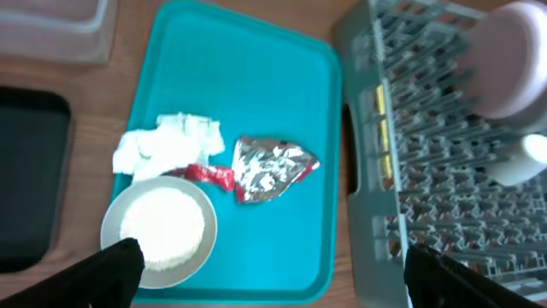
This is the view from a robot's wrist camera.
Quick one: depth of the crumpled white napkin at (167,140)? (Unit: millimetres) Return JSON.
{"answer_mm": 330}
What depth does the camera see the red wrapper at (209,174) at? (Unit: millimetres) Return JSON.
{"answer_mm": 371}
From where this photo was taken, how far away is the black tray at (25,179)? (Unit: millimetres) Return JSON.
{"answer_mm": 311}
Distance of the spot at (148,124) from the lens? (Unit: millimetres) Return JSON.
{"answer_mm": 368}
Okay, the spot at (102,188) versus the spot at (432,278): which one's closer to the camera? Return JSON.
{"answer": "spot at (432,278)"}
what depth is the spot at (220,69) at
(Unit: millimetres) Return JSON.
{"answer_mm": 419}
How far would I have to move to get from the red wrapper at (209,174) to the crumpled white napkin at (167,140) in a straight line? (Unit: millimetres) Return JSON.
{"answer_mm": 73}
